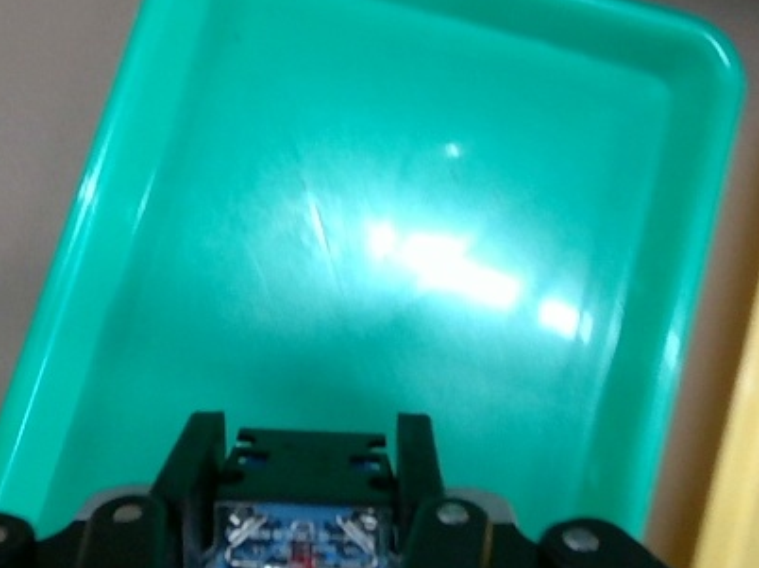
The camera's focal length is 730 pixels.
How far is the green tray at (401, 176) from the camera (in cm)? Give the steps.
Actual span ≈ 24.9 cm
Opposite edges: (76, 199), (684, 351)
Span in the image = √((684 − 76)² + (351 − 199)²) = 627 px
Distance from the camera = focal length × actual span / span in the image = 730 × 24.9 / 627 = 29.0 cm
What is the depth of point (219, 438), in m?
0.156
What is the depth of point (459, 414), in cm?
30.5
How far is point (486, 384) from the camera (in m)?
0.306
